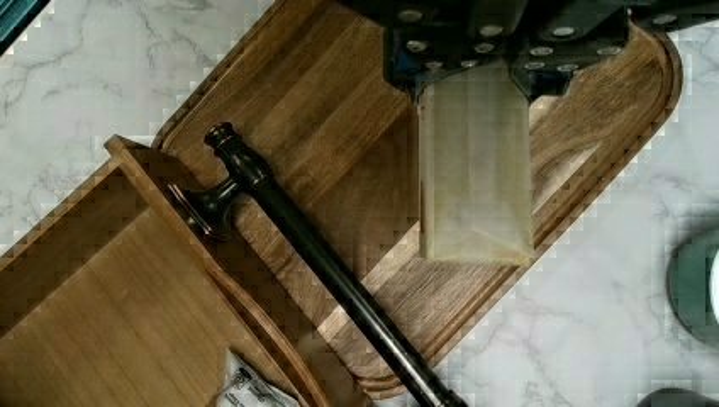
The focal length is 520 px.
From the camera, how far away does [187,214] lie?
1.221 feet

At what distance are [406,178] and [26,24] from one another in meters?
0.41

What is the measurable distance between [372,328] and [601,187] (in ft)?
0.72

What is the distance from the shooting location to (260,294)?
39.0 centimetres

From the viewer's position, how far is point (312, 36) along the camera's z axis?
465 mm

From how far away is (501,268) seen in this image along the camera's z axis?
434mm

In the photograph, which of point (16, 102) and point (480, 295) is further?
point (16, 102)

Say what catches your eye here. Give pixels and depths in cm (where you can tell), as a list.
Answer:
- board (323, 128): 45.6 cm
- butter (473, 170)

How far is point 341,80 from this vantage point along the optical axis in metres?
0.46

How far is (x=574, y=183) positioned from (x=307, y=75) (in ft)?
0.80

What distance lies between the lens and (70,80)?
0.50 meters

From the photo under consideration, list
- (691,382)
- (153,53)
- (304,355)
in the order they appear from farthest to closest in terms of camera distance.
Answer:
1. (153,53)
2. (691,382)
3. (304,355)

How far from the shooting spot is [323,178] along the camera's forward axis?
1.483 ft

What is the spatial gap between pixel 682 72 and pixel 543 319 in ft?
0.78

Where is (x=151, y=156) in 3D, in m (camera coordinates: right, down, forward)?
(-0.166, -0.032, 0.405)

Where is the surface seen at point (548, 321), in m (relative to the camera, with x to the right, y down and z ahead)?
(0.151, 0.103, 0.438)

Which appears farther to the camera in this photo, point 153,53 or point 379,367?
point 153,53

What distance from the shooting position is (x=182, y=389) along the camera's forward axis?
442 millimetres
